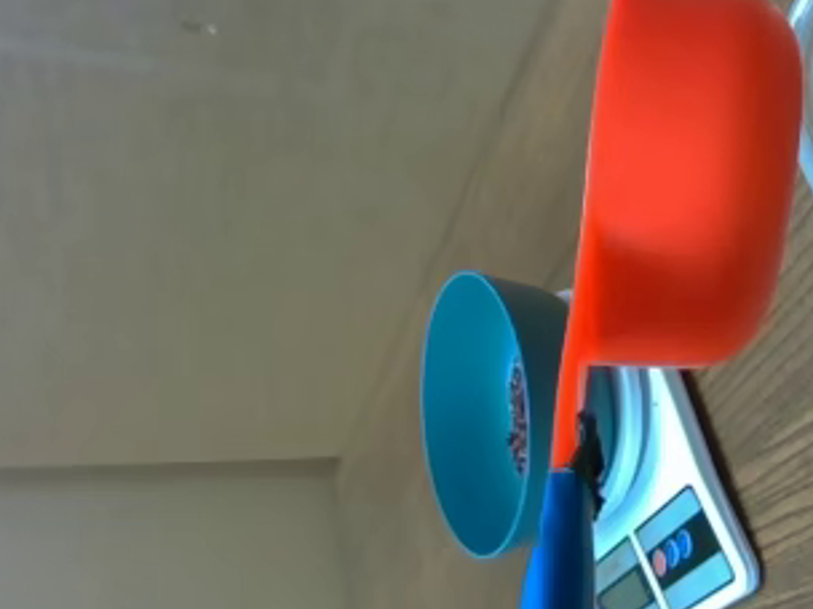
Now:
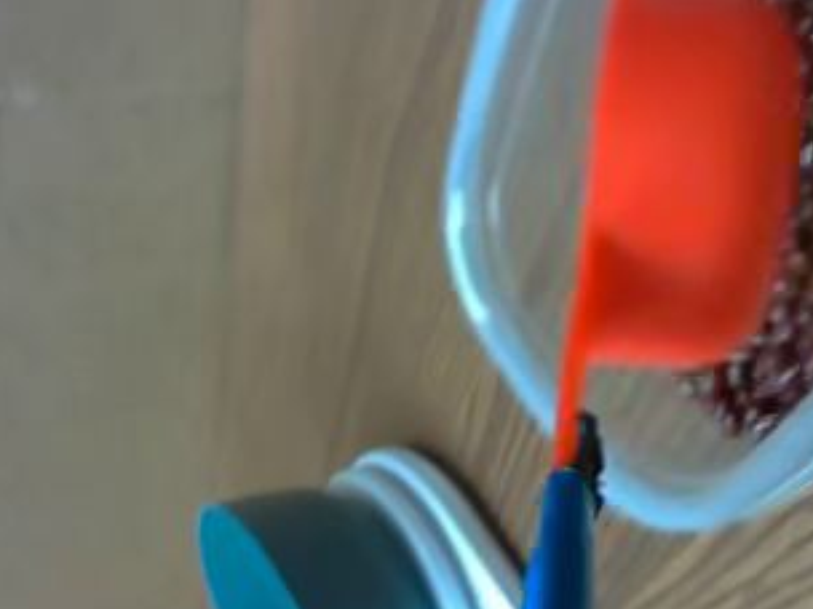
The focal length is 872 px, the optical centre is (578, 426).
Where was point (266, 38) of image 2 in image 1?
out of view
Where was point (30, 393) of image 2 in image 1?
[309, 186]
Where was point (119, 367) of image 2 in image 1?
[381, 187]
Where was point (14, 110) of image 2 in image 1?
out of view
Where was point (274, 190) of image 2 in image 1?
[572, 59]
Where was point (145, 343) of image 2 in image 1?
[408, 173]
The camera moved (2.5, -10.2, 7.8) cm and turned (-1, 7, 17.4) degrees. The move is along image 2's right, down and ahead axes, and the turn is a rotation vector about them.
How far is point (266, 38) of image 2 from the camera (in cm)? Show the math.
In image 1: out of view, so can't triangulate
Estimated depth ~ 44.5 cm
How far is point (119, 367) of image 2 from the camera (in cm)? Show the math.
In image 1: (381, 187)
Lens distortion: small
With the camera's turn undone = (381, 187) rotated by (1, -7, -17.4) degrees = (197, 250)
Parallax in y = 250 - 367 = -117 px
Pixels from centre = 250 - 426 = -176 px
Depth = (focal length * move down - pixels from centre * move ahead) / parallax = (872 * (-10.2) - (-176) * 7.8) / (-117) = (-8894.4 - (-1372.8)) / (-117) = -7521.6 / (-117) = 64.3 cm
